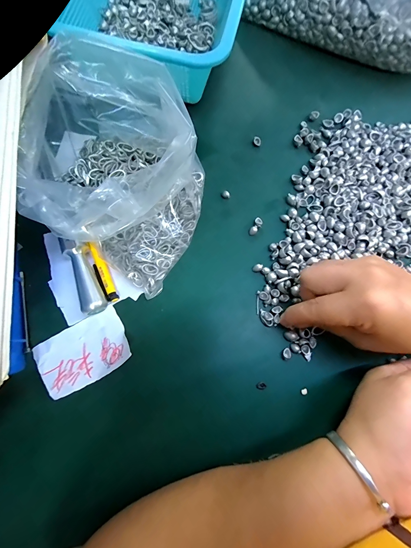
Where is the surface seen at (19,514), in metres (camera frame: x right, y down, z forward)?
(-0.146, 0.189, 0.206)

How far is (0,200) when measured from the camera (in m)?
0.153

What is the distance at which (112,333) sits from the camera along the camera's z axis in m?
0.238

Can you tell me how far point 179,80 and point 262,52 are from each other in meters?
0.154

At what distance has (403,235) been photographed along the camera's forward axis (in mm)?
280

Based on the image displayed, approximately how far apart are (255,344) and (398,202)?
0.226 m

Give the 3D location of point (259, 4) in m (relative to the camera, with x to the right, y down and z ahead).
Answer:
(0.069, -0.347, 0.339)

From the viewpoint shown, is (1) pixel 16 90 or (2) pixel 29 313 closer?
(1) pixel 16 90

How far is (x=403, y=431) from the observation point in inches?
6.35

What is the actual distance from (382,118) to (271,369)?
40.2cm

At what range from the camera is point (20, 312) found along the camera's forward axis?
232 mm

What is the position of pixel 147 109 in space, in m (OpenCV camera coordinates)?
(-0.051, -0.144, 0.230)

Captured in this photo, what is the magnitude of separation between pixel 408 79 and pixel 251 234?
1.079 feet

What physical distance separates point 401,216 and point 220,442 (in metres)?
0.296

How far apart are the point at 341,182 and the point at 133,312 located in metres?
0.264

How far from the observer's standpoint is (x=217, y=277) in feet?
0.867

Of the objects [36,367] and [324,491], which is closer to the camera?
[324,491]

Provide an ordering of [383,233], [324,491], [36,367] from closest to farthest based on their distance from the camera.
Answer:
[324,491] → [36,367] → [383,233]

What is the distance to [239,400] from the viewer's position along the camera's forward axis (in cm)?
23.2

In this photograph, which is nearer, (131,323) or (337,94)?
(131,323)

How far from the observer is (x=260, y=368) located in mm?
243

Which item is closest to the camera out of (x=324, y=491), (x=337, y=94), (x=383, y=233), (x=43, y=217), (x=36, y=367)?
(x=324, y=491)

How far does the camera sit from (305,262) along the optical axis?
26.5cm
